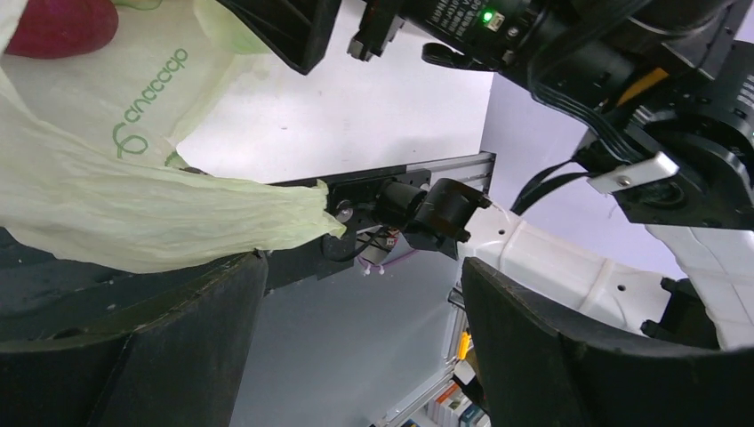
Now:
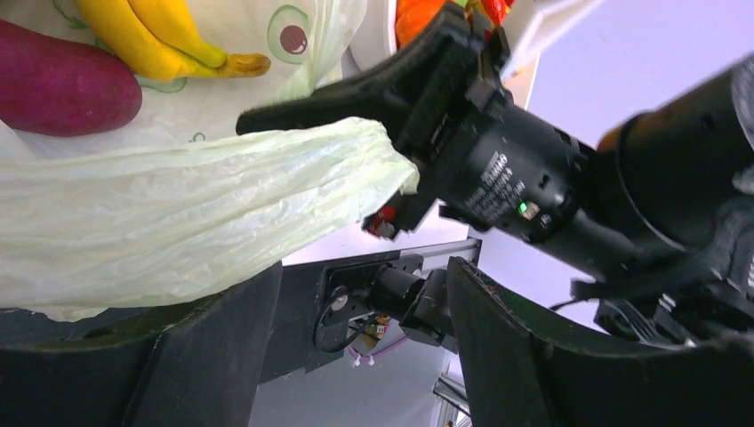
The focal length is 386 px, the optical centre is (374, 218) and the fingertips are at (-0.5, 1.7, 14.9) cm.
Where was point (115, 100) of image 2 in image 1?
[88, 20]
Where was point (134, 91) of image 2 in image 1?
[107, 10]
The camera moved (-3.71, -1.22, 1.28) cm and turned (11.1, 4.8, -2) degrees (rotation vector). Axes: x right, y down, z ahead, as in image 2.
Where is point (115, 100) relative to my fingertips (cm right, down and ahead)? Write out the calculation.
Same point in image 1: (88, 20)
Lens distortion: small
Corrected for the turn = (88, 20) rotated by (-11.1, -4.8, 2) degrees = (67, 88)
Disparity in x = 67 − 115 = -48 px
Pixels from centre = 67 − 374 = -307 px
Depth = (focal length × move right − pixels from centre × move ahead) / disparity = (386 × (-3.71) − (-307) × 1.28) / (-48) = (-1432.06 − (-392.96)) / (-48) = -1039.1 / (-48) = 21.6 cm
Right of the camera ≈ -14.7 cm
Down from the camera ≈ -6.7 cm
From the fingertips = (right, down, depth) − fingertips = (-14.7, -6.7, 21.6) − (-0.5, 1.7, 14.9) = (-14.2, -8.4, 6.7) cm
Between the fingers? no
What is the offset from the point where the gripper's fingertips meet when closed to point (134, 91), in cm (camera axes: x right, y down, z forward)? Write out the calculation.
Same point in image 1: (107, 10)
Lens distortion: small
Corrected for the turn = (107, 10) rotated by (-11.1, -4.8, 2) degrees = (88, 80)
Disparity in x = 88 − 134 = -46 px
Pixels from centre = 88 − 374 = -286 px
Depth = (focal length × move right − pixels from centre × move ahead) / disparity = (386 × (-3.71) − (-286) × 1.28) / (-46) = (-1432.06 − (-366.08)) / (-46) = -1065.98 / (-46) = 23.2 cm
Right of the camera ≈ -14.6 cm
Down from the camera ≈ -7.8 cm
From the fingertips = (right, down, depth) − fingertips = (-14.6, -7.8, 23.2) − (-0.5, 1.7, 14.9) = (-14.1, -9.5, 8.3) cm
Between the fingers? no
